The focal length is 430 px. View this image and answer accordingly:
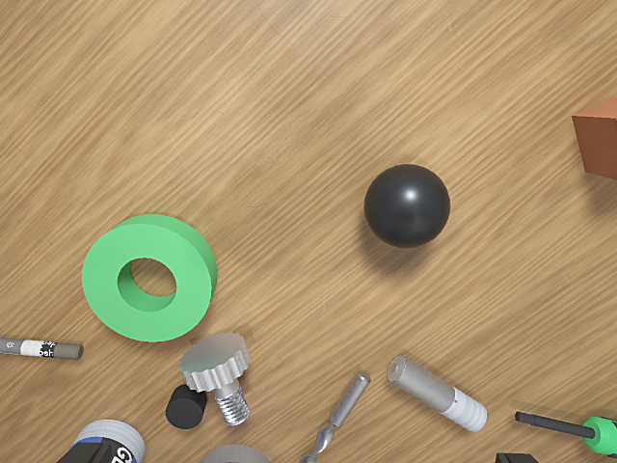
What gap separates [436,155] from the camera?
0.23m

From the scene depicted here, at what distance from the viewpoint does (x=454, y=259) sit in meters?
0.25

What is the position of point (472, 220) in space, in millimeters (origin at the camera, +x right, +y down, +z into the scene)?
(93, -6, 246)

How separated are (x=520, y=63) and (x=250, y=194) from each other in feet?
0.51

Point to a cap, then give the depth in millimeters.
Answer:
(186, 407), 261 millimeters

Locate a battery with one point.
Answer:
(436, 394)

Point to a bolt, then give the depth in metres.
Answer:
(218, 370), 0.228 metres

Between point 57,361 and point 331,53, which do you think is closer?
point 331,53

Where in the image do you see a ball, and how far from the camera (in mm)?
[407, 205], 199 mm

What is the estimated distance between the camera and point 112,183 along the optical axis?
0.23m

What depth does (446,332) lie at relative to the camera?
26.7 centimetres

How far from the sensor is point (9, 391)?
270 mm

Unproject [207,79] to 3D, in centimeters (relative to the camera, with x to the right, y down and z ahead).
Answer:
(-5.2, -7.8, 22.0)

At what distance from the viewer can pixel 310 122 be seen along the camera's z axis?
22.7 cm

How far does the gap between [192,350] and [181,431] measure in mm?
72

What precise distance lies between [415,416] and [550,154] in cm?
18.1

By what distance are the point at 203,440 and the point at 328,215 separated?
0.17 m

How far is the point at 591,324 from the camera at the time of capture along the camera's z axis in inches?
10.54

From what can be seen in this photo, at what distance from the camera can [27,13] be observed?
0.21 meters
